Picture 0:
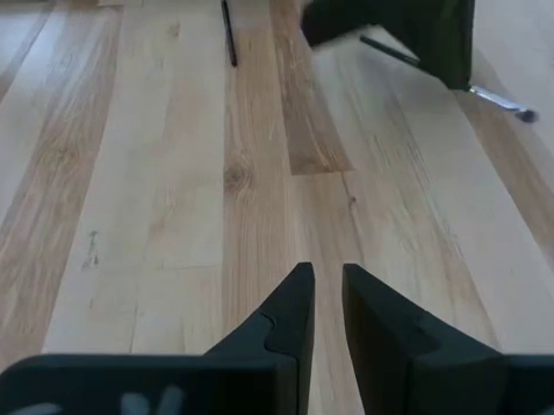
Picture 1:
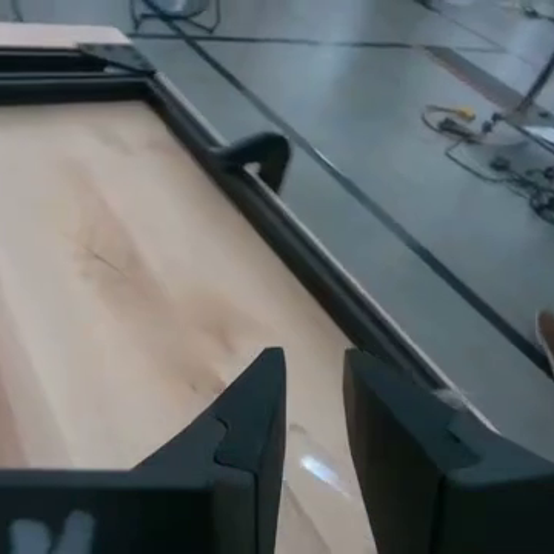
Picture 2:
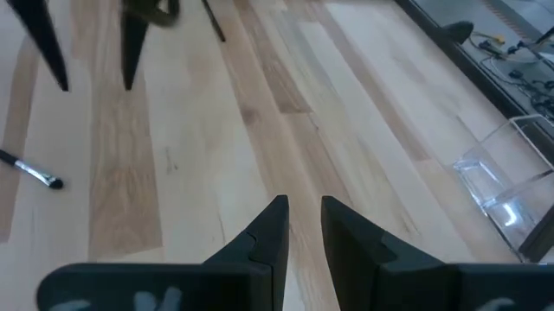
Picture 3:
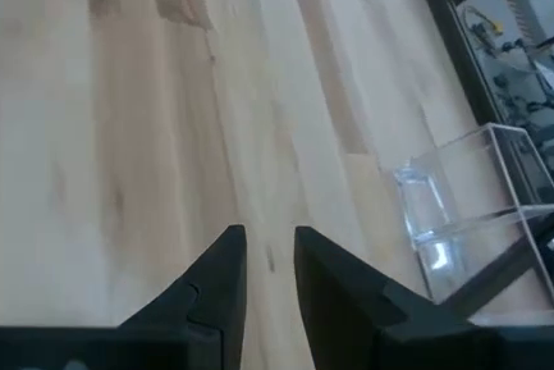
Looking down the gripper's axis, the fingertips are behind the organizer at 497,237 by 14.1 centimeters.
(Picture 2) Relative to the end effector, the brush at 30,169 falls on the left.
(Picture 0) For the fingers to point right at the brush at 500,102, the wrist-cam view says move up.
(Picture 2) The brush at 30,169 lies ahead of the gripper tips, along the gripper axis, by 9.0 centimeters.
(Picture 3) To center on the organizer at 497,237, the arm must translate right.
